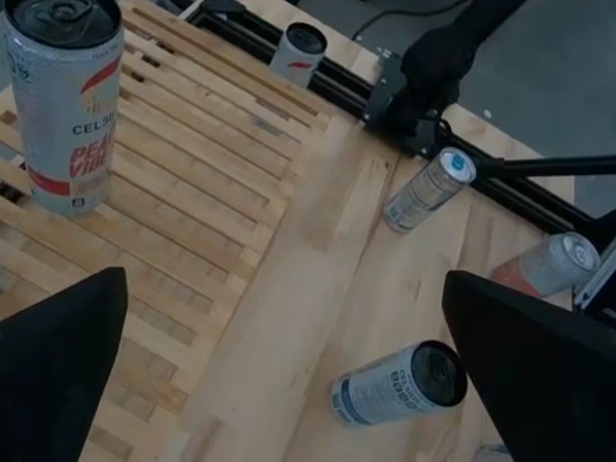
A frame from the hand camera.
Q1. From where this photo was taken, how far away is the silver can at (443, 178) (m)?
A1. 0.555 m

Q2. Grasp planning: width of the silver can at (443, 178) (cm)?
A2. 5.0 cm

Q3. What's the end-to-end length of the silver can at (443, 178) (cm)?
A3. 14.4 cm

